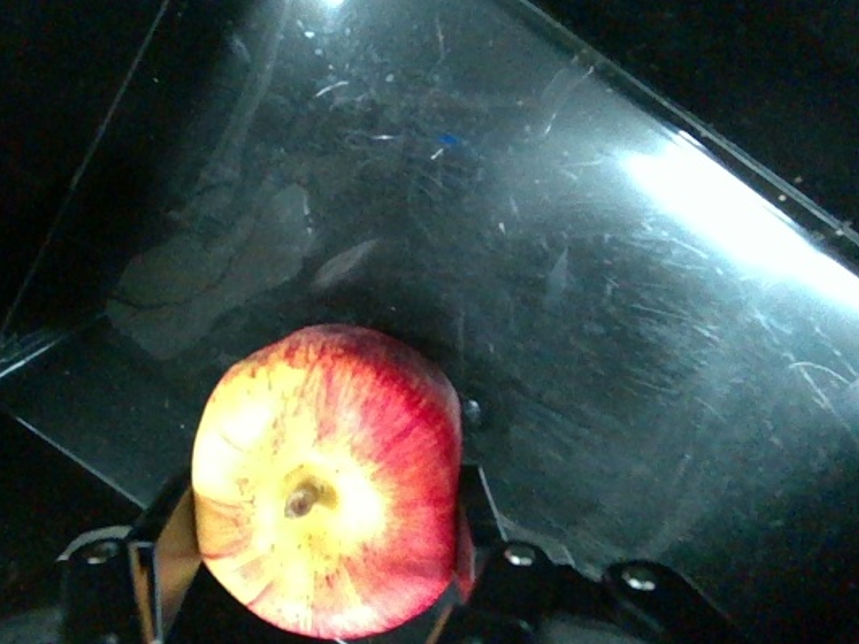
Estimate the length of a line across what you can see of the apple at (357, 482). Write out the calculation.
Real size ≈ 5.9 cm
Edge pixels: (191, 475), (457, 487)
Size in pixels = √((457 - 191)² + (487 - 475)²) = 266 px
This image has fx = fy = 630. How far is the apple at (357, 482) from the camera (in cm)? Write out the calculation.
Distance from the camera = focal length × real size / size in pixels = 630 × 5.9 / 266 = 14.0 cm
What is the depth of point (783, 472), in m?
0.192
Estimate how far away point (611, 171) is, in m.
0.179
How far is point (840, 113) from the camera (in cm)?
11.5
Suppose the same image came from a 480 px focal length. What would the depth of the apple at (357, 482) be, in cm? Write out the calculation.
Distance from the camera = focal length × real size / size in pixels = 480 × 5.9 / 266 = 10.6 cm
